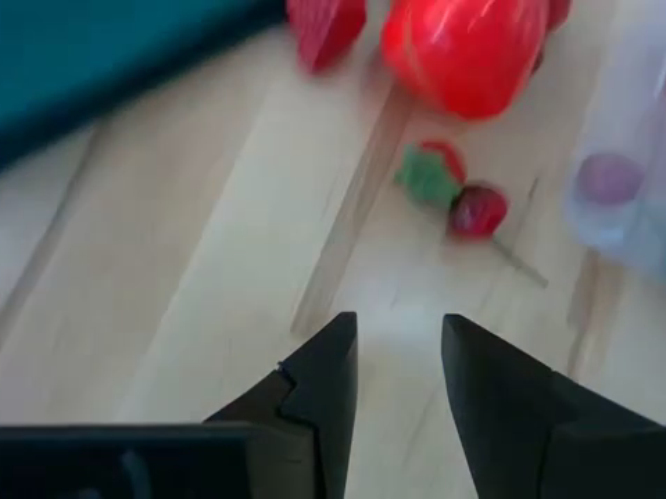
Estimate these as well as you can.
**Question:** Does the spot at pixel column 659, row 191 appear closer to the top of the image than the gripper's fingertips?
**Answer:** Yes.

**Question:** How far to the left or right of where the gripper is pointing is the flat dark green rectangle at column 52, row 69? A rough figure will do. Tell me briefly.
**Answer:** Maybe 12cm left.

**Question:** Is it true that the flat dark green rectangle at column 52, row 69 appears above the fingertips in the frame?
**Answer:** Yes.

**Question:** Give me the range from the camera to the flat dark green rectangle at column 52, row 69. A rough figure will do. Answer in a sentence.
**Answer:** It's about 15cm away.

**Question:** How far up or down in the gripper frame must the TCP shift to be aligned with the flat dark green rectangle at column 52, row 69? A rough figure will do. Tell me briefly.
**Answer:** 6cm up in the wrist view.

